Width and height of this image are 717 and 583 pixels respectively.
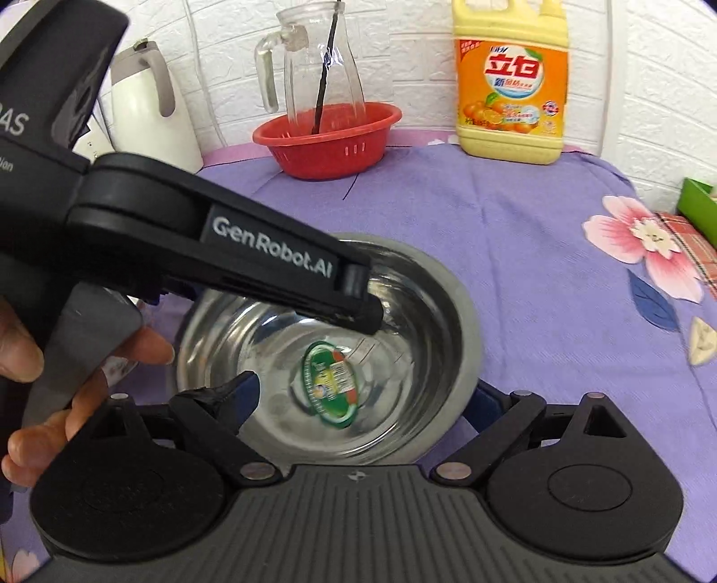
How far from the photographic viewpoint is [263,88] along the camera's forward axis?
0.960ft

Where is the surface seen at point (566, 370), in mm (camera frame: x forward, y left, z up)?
(156, -116, -44)

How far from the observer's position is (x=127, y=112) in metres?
0.366

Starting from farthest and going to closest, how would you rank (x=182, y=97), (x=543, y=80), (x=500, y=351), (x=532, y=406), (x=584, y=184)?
1. (x=182, y=97)
2. (x=584, y=184)
3. (x=543, y=80)
4. (x=500, y=351)
5. (x=532, y=406)

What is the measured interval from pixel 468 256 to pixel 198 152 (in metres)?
0.481

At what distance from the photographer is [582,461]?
5.1 centimetres

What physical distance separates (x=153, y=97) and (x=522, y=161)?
0.526 m

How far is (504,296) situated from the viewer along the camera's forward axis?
0.205 m

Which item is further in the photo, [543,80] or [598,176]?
[598,176]

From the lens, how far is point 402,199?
0.314 meters

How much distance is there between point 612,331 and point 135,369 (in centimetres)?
31.7

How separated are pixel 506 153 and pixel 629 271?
22.4cm

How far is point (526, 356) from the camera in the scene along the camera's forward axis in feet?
0.554

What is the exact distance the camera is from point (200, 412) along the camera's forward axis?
74 millimetres

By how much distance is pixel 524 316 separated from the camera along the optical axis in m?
0.189

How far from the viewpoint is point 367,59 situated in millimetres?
403

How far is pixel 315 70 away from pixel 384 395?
1.130 ft

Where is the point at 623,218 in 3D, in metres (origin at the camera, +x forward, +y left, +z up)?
(0.256, -0.270, 0.075)

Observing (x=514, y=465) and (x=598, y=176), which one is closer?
(x=514, y=465)

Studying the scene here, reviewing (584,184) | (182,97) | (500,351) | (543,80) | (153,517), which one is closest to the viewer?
(153,517)

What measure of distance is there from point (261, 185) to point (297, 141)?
0.095 m

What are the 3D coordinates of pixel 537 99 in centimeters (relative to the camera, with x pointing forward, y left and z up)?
(30.0, -20.7, 22.2)

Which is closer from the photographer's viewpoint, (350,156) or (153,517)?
(153,517)
